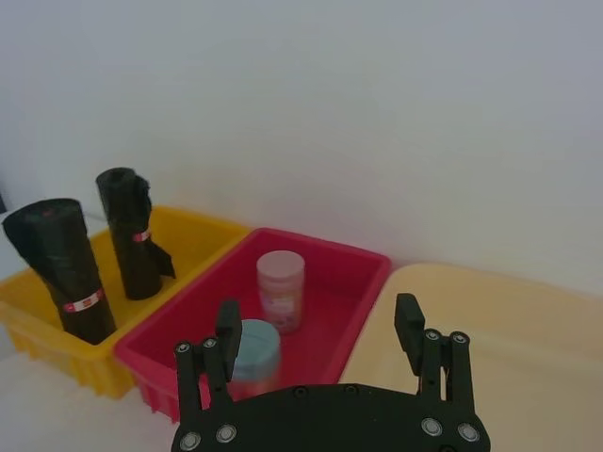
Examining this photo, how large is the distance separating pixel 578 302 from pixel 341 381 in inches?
9.93

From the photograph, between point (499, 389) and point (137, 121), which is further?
point (137, 121)

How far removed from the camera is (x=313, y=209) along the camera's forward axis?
18.16 inches

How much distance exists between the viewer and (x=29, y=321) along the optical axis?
1.091 feet

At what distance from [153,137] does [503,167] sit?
44.7cm

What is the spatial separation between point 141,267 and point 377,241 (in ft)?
0.928

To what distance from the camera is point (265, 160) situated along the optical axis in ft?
1.513

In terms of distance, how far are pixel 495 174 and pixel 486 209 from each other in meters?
0.037

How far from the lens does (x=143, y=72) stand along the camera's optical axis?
48.2 cm

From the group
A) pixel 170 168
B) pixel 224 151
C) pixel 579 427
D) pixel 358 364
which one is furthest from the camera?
pixel 170 168

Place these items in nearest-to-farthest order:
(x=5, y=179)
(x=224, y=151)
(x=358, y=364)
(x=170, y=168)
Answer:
(x=358, y=364)
(x=224, y=151)
(x=170, y=168)
(x=5, y=179)

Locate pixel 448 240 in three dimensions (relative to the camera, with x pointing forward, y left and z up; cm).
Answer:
(40.0, -15.8, -1.6)

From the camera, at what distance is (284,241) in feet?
1.534

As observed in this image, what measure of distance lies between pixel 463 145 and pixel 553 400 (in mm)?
253

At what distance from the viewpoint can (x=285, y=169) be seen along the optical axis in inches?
17.85

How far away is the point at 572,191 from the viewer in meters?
0.325

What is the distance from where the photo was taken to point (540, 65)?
0.973 feet

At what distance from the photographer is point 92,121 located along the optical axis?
22.31 inches

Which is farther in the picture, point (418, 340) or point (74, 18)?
point (74, 18)

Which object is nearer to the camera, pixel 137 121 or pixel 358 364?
pixel 358 364

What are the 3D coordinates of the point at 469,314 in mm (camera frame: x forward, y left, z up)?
(401, -181, -96)

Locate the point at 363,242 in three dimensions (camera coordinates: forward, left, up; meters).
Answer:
(0.449, -0.073, -0.020)

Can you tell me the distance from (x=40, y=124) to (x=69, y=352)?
49.6cm
